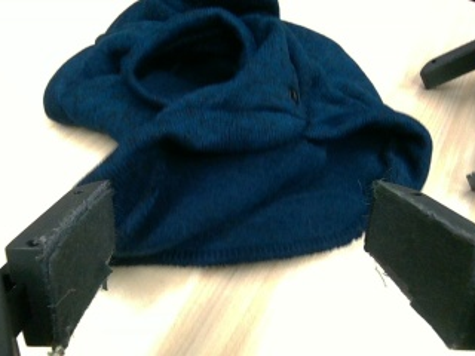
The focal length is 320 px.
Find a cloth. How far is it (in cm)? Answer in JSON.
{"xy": [232, 134], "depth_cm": 16.4}
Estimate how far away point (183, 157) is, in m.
0.165
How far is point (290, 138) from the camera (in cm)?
17.8
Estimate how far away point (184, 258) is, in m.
0.174
